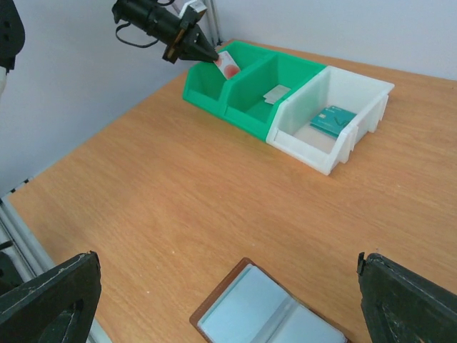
The camera sees the card holder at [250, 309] at a depth of 31.8 cm.
To face the card holder head-on, the hand should translate 2.5 cm right and 21.0 cm down.
